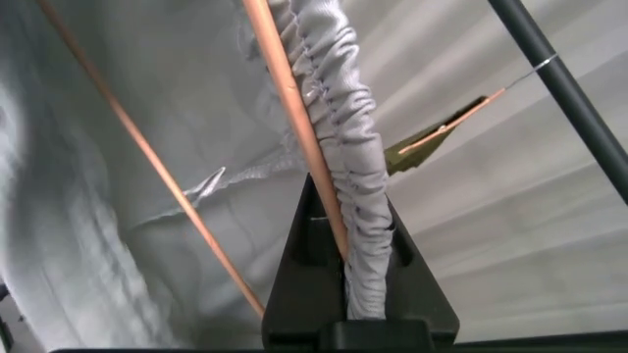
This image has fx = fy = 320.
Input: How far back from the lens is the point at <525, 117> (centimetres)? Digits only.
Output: 88.2
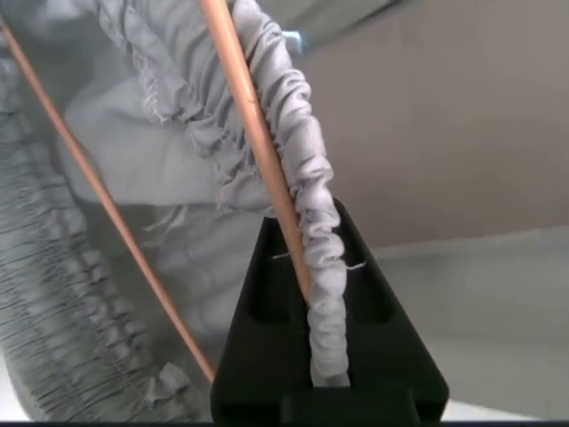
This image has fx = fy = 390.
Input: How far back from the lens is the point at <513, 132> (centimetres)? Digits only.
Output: 100.9
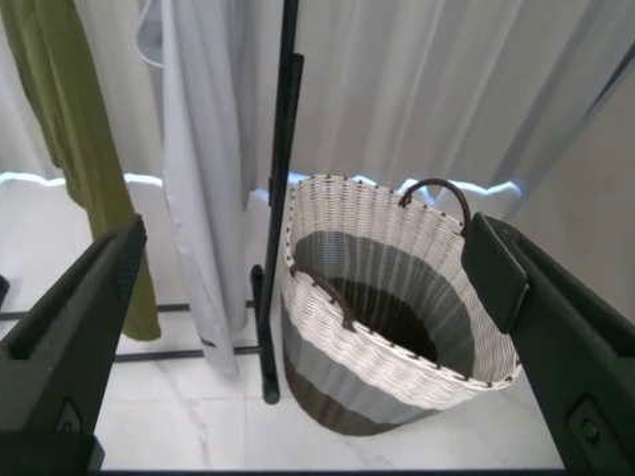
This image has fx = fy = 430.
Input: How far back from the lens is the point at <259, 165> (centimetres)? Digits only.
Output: 144.3
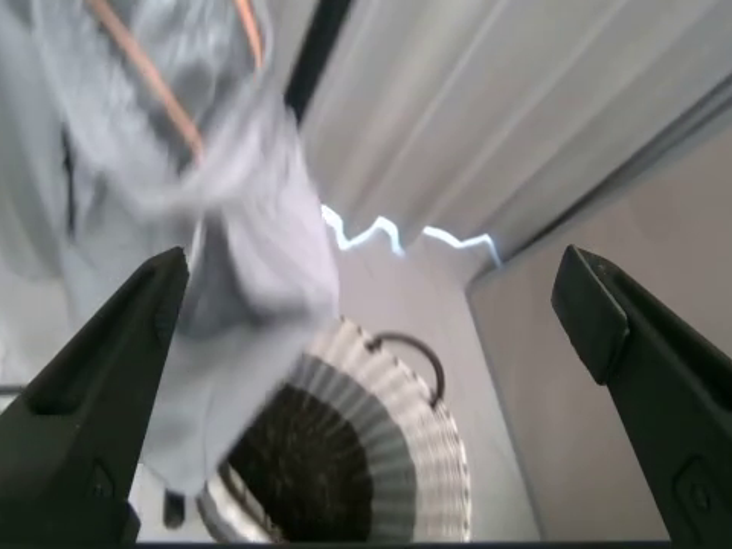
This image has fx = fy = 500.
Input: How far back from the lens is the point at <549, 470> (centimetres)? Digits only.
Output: 132.0
